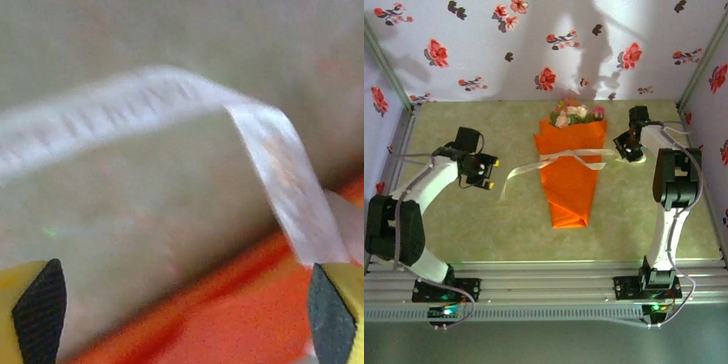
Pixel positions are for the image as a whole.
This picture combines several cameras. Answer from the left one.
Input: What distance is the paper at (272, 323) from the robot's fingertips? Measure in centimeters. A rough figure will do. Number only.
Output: 25
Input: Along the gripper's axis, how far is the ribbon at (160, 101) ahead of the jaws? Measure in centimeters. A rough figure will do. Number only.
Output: 10
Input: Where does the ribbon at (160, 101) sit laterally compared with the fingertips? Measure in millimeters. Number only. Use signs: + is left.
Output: +12
